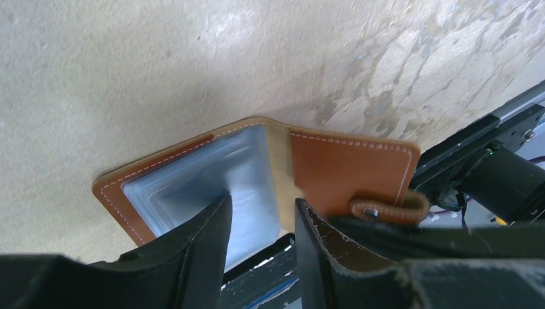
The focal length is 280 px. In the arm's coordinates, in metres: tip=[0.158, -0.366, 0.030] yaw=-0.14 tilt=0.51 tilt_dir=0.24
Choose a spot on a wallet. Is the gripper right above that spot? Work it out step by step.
Wallet: at (261, 160)
Where the gripper would land: (248, 181)
Gap right in the image: about 0.009 m
Gap up in the image: about 0.011 m
Image right, in the arm's axes = (cos(yaw), sin(yaw)) = (cos(-0.14), sin(-0.14)) = (0.990, -0.140)
Image up, in the arm's axes = (-sin(yaw), cos(yaw)) = (0.140, 0.990)
Move = gap right * image right + gap up * image up = 0.009 * (0.990, -0.140) + 0.011 * (0.140, 0.990) = (0.010, 0.010) m
Goal = tip + move = (0.158, -0.366) + (0.010, 0.010) = (0.168, -0.356) m
Distance to move = sqrt(0.010^2 + 0.010^2) = 0.014 m
Lined up (within 0.02 m)? 0.014 < 0.02, so yes
